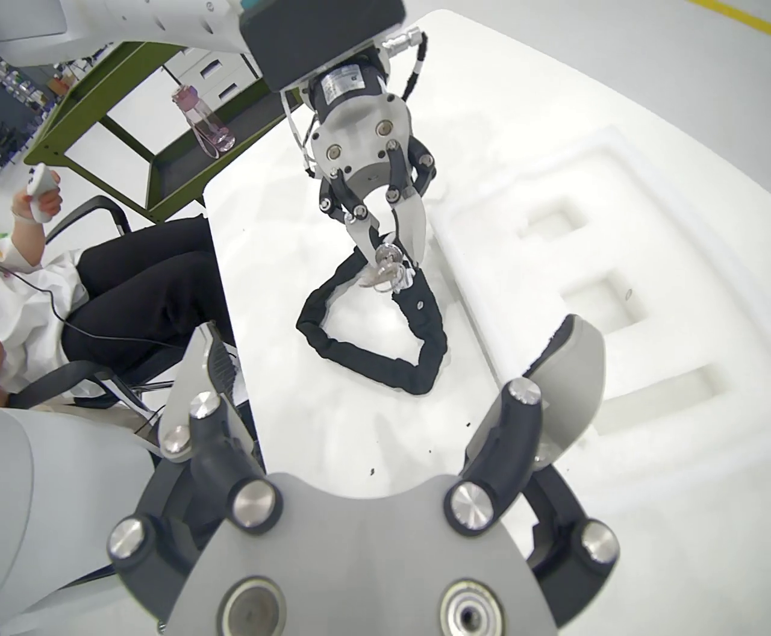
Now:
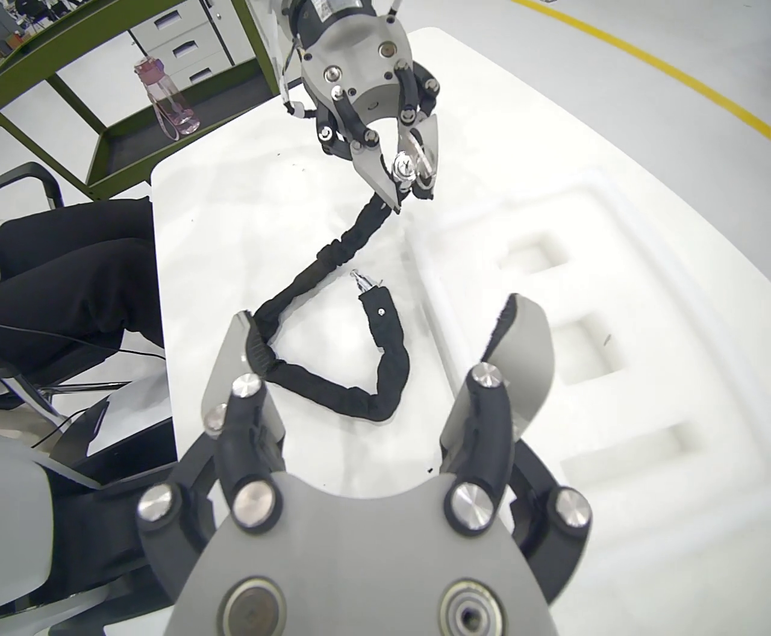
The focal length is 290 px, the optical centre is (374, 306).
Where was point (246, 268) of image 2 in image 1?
[294, 265]
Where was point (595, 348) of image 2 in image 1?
[618, 303]
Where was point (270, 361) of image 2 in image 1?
[323, 340]
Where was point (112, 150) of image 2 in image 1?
[163, 175]
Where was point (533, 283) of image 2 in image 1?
[556, 248]
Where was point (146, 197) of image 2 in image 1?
[200, 215]
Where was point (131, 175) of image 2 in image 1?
[183, 196]
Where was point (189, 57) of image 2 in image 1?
[216, 76]
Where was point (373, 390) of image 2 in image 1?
[415, 362]
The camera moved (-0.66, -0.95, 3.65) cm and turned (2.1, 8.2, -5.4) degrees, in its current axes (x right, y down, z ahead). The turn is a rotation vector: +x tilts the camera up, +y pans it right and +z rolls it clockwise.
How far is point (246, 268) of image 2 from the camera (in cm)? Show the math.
In image 1: (294, 265)
Lens distortion: small
Without the rotation = (294, 265) rotated by (-2.1, -8.2, 5.4) degrees = (252, 264)
Parallax in x = 252 - 246 = 6 px, too small to triangulate
Depth ~ 37.1 cm
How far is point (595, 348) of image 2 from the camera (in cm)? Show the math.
In image 1: (618, 303)
Lens distortion: too large to triangulate
Depth ~ 22.3 cm
